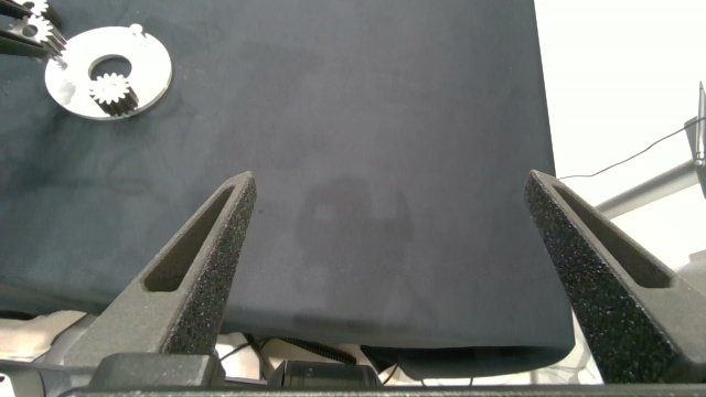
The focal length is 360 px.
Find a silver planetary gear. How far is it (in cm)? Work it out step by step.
Pixel: (111, 93)
Edges: (97, 103), (129, 85)
Size in pixels = √((129 − 97)² + (103 − 85)²) = 37 px
Physical size ≈ 3.8 cm
Depth = focal length × physical size ÷ size in pixels = 360 × 3.8 ÷ 37 = 37.0 cm
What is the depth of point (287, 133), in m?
0.440
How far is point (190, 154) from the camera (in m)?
0.414
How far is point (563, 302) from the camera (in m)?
0.408
